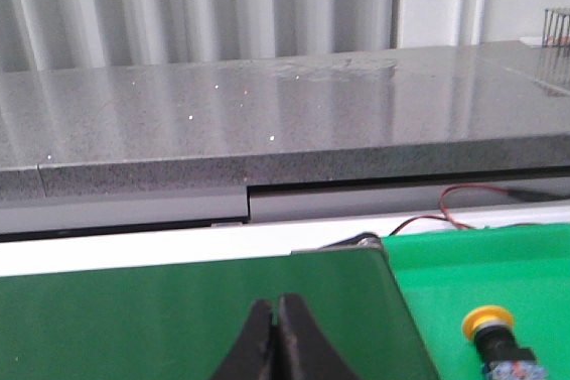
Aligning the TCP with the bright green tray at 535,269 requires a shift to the right.
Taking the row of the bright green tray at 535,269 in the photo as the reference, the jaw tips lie below it.
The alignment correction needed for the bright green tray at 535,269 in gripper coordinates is 0.25m to the right and 0.16m down.
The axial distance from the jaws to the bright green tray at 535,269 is 0.33m.
